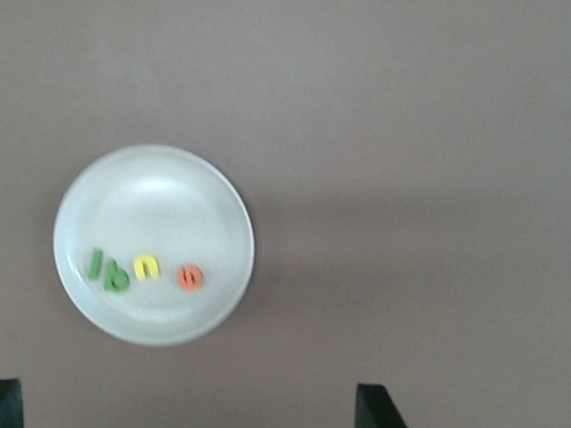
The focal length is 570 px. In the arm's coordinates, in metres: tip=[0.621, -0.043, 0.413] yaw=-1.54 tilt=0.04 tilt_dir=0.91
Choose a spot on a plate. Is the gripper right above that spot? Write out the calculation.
Plate: pixel (155, 231)
Going straight down, the gripper lands at: (230, 213)
Gap right in the picture ≈ -0.077 m
Gap up in the picture ≈ -0.020 m
Picture right, in the arm's axes = (cos(yaw), sin(yaw)) = (cos(-1.54), sin(-1.54)) = (0.031, -1.000)
Picture up, in the arm's axes = (-sin(yaw), cos(yaw)) = (1.000, 0.031)
Move = gap right · picture right + gap up · picture up = -0.077 · (0.031, -1.000) + (-0.020) · (1.000, 0.031) = (-0.022, 0.076) m
New position = tip + move = (0.621, -0.043) + (-0.022, 0.076) = (0.599, 0.033) m
Distance to move = √((-0.022)² + 0.076²) = 0.079 m
Lined up (within 0.02 m)? 0.079 ≥ 0.02, so no
